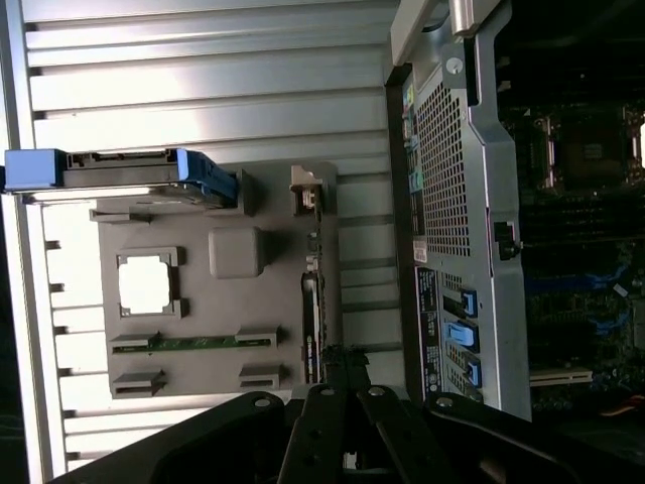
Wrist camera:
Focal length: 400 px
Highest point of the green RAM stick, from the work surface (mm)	29
